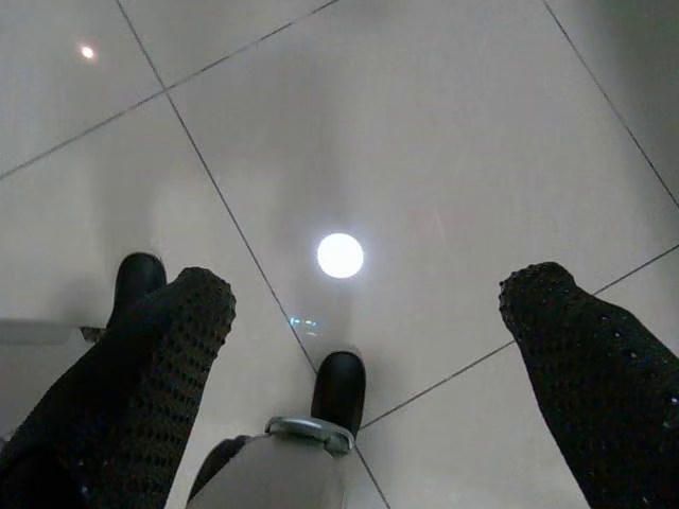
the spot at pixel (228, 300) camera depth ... 4.0 inches.
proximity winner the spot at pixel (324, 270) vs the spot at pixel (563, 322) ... The spot at pixel (563, 322).
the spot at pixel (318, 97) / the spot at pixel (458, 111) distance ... 7.9 inches.
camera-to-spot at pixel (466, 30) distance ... 24.5 inches.
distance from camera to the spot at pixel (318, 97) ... 24.0 inches.
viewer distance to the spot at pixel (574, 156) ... 23.9 inches.
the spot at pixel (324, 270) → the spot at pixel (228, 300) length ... 19.5 inches.
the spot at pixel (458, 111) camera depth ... 24.1 inches.
